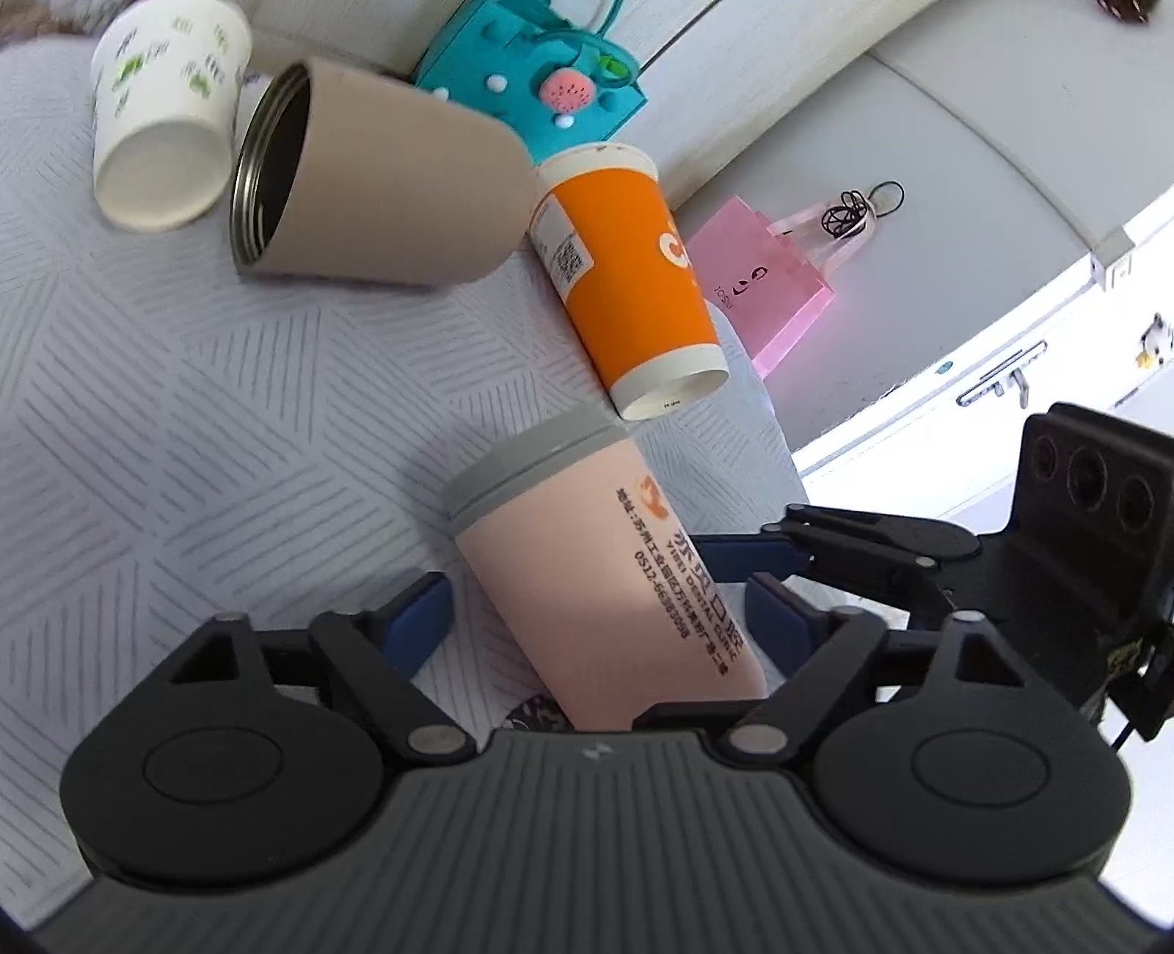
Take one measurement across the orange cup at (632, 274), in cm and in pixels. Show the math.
Actual size ≈ 6.6 cm
Edge pixels: (563, 301), (686, 255)
Size in the image = √((686 − 563)² + (301 − 255)²) = 131 px
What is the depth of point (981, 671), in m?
0.08
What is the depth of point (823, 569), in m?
0.19
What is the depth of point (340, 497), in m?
0.15
